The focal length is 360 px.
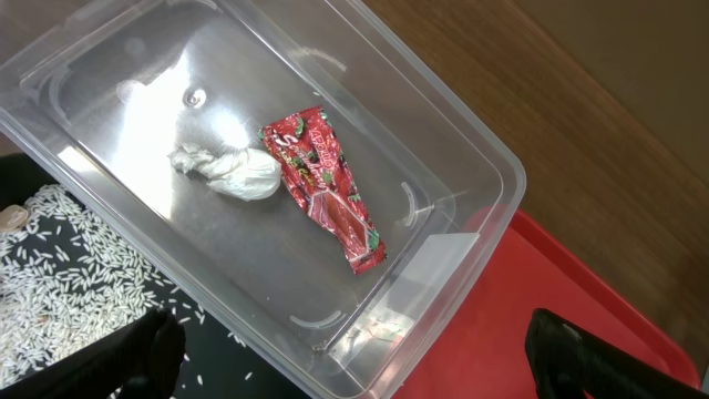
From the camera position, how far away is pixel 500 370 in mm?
308

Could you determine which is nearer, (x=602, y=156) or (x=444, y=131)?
(x=444, y=131)

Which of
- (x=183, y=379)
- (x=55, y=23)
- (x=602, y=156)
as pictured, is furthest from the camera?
(x=602, y=156)

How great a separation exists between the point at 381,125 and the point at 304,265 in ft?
0.442

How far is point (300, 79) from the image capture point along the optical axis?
310 millimetres

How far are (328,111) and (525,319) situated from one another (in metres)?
0.257

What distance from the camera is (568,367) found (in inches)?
3.02

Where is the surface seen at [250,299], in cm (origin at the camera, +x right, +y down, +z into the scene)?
(-7.6, 7.2, 26.2)

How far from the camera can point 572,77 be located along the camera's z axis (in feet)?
1.344

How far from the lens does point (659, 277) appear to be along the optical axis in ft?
1.262

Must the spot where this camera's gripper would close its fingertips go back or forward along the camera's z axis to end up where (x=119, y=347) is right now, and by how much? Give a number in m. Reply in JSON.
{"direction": "back", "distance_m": 0.023}

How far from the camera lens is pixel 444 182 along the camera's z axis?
30.7cm

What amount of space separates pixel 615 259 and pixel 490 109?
0.206 m

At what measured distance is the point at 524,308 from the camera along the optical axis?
1.073 feet

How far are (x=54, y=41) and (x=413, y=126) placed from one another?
275 millimetres

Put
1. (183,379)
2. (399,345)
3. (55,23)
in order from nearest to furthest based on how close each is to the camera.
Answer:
1. (399,345)
2. (183,379)
3. (55,23)

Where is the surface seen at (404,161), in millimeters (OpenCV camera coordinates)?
(43, -35, 317)

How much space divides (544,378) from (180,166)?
0.253 meters

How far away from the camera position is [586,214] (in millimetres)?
375

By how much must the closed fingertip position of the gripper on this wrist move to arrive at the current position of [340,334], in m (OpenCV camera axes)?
(-0.011, 0.068, 0.179)

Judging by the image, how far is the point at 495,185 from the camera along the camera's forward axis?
242 millimetres

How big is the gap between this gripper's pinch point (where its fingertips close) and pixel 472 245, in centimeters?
14.3

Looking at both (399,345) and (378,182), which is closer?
(399,345)

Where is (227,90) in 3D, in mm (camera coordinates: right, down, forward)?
(-104, -90, 291)

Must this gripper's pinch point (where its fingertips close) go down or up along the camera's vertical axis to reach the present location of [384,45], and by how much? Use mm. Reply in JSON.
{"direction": "up", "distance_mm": 132}

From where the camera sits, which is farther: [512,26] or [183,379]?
[512,26]

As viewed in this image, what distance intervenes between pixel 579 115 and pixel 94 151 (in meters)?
0.467
